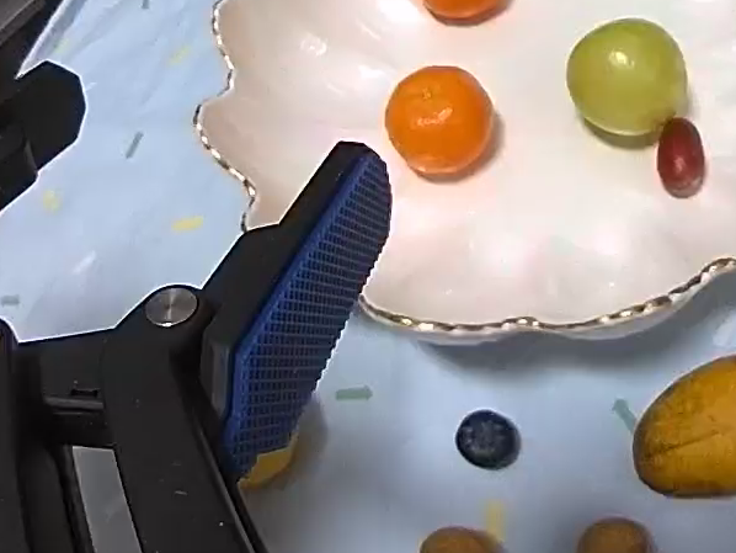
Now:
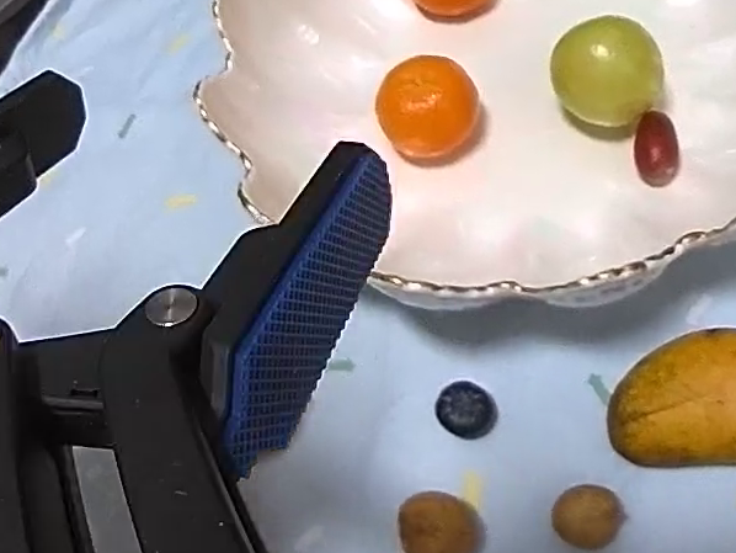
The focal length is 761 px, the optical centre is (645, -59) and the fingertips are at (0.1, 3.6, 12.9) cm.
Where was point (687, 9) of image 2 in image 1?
[710, 5]
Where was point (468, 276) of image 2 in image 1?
[483, 311]
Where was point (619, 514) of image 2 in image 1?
[648, 548]
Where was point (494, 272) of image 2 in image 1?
[511, 305]
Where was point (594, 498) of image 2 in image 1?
[621, 533]
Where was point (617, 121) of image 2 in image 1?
[638, 130]
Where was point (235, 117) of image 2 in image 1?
[237, 139]
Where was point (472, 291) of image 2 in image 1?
[487, 327]
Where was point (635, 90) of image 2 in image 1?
[657, 99]
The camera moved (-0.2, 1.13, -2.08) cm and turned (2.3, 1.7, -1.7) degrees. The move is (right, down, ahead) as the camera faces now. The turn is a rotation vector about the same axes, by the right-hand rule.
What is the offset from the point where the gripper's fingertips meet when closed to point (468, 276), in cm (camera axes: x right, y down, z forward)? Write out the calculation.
Same point in image 1: (483, 311)
Lens distortion: too large to triangulate
Depth ≈ 26.3 cm
Right of the camera ≈ -6.7 cm
Down from the camera ≈ 12.7 cm
Offset = (right, down, depth) − fingertips = (-6.7, 12.7, 26.3) − (0.1, 3.6, 12.9) = (-6.8, 9.1, 13.4) cm
If I closed now, would that point be between the fingertips? no
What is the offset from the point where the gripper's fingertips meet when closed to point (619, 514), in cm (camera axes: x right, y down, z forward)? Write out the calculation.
Same point in image 1: (648, 548)
Lens distortion: too large to triangulate
Depth ≈ 19.3 cm
Right of the camera ≈ -0.8 cm
Down from the camera ≈ 18.3 cm
Offset = (right, down, depth) − fingertips = (-0.8, 18.3, 19.3) − (0.1, 3.6, 12.9) = (-0.9, 14.7, 6.4) cm
If I closed now, would that point be between the fingertips? no
